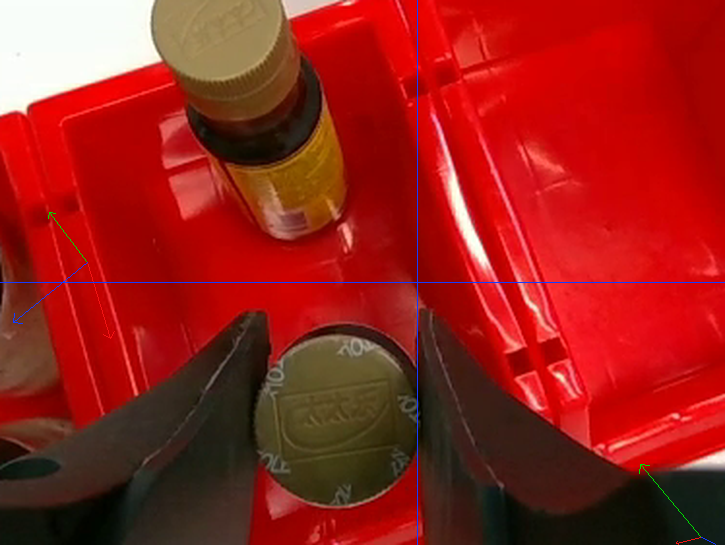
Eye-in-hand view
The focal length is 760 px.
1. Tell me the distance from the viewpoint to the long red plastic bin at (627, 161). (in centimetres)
30.3 cm
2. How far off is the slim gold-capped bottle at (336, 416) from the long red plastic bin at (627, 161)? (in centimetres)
22.2 cm
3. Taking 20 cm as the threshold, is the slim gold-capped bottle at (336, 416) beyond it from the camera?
No
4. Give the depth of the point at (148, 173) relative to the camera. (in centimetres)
28.3 cm
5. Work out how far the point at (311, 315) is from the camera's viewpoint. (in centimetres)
29.8 cm
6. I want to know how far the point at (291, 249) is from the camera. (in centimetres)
30.1 cm
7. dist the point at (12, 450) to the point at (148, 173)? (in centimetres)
11.7 cm
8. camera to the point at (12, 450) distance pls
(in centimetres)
20.2 cm
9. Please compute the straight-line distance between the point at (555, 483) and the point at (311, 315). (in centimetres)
22.9 cm
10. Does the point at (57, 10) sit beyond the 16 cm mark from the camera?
Yes
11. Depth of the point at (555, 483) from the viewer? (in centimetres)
7.2 cm
